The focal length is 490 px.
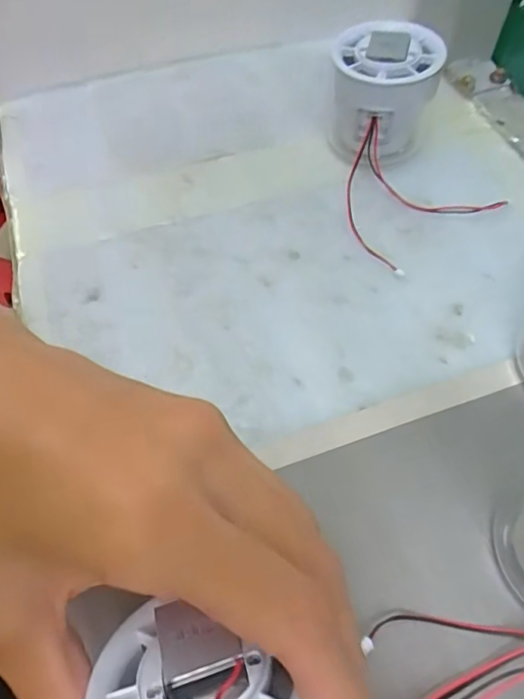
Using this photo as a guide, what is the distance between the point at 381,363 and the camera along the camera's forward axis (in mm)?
225

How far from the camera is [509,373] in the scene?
0.720 feet

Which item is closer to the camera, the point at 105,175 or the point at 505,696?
the point at 505,696

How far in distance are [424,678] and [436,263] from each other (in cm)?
17.9

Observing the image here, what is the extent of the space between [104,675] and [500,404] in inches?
6.97

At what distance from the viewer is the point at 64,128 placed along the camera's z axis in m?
0.322

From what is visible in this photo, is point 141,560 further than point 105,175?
No

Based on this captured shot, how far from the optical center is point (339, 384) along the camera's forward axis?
22.2 cm

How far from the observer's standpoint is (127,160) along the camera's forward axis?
307 mm

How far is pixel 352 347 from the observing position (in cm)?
23.1

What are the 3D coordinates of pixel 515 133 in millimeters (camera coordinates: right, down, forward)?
(160, -136, 311)

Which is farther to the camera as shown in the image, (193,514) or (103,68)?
(103,68)

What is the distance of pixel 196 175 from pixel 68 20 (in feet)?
0.343

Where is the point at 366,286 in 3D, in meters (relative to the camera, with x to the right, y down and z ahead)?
(0.052, -0.032, 0.247)

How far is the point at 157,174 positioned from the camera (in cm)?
29.6

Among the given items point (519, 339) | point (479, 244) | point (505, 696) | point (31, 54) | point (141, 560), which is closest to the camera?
point (141, 560)

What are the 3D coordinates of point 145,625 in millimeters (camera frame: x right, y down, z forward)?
(-33, 78, 140)

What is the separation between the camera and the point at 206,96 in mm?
333

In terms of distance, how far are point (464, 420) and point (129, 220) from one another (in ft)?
0.660

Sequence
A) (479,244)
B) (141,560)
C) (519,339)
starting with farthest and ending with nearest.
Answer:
1. (479,244)
2. (519,339)
3. (141,560)

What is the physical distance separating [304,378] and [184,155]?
6.60 inches

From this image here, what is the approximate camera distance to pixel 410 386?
0.218m
